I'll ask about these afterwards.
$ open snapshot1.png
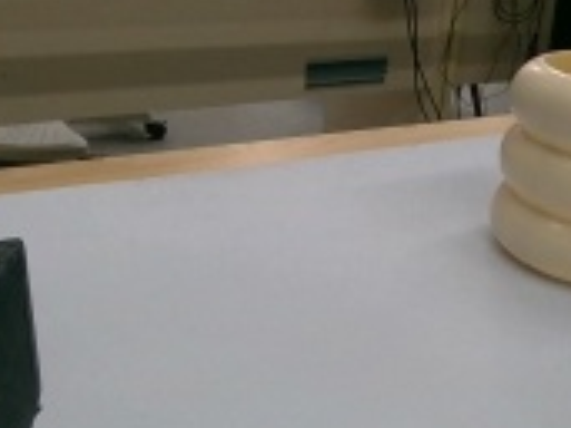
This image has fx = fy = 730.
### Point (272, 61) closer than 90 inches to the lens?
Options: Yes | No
Yes

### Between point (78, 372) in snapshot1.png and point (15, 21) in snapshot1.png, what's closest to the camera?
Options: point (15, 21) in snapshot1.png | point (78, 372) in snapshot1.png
point (78, 372) in snapshot1.png

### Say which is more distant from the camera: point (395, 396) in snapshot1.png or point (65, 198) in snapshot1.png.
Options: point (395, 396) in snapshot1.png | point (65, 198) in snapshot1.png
point (65, 198) in snapshot1.png

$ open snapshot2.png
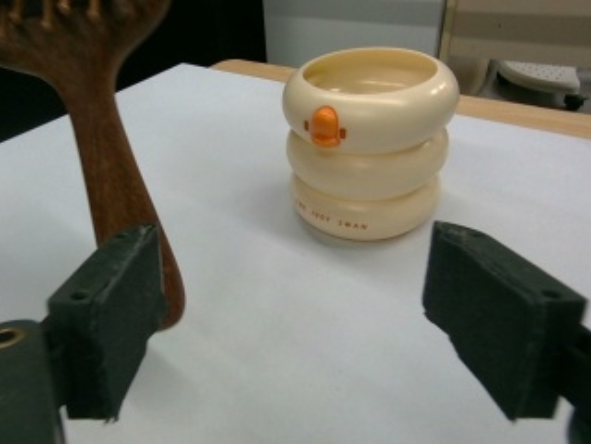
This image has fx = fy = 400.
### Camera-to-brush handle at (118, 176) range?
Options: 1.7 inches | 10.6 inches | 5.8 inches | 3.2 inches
5.8 inches

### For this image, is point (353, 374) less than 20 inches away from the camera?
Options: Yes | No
Yes

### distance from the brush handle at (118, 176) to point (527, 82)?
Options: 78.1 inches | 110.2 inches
78.1 inches

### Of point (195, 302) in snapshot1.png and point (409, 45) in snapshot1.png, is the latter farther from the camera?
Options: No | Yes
Yes

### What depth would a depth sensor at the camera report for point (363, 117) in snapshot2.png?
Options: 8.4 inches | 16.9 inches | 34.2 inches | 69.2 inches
8.4 inches

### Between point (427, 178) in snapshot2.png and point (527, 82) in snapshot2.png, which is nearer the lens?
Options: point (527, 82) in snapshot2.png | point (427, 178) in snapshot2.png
point (427, 178) in snapshot2.png

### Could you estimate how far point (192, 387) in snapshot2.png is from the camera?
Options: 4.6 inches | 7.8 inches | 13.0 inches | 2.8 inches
7.8 inches

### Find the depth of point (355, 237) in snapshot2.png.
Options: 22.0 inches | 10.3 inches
10.3 inches

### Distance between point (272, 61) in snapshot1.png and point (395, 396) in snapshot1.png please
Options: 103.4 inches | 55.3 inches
55.3 inches

